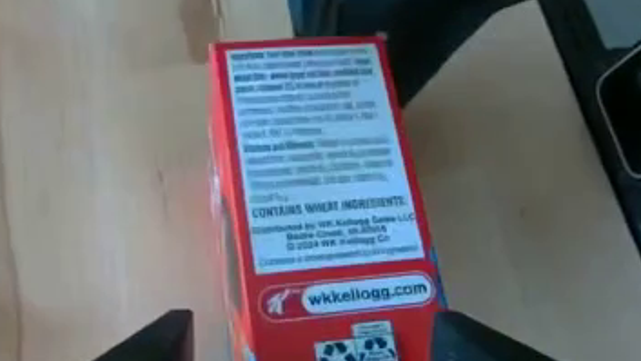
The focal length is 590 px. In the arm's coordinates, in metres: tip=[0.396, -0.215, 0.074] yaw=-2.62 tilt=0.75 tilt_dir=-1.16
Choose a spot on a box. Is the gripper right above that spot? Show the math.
Box: pixel (329, 280)
Going straight down, the gripper lands at: (316, 346)
Error right in the image: about 0.003 m
Error up in the image: about 0.013 m
Image right, in the arm's axes = (cos(yaw), sin(yaw)) = (cos(-2.62), sin(-2.62)) = (-0.867, -0.498)
Image up, in the arm's axes = (-sin(yaw), cos(yaw)) = (0.498, -0.867)
Move = error right * image right + error up * image up = 0.003 * (-0.867, -0.498) + 0.013 * (0.498, -0.867) = (0.004, -0.013) m
Target = tip + move = (0.396, -0.215) + (0.004, -0.013) = (0.400, -0.228) m
Distance to move = sqrt(0.004^2 + (-0.013)^2) = 0.014 m
Lined up (within 0.02 m)? 0.014 < 0.02, so yes
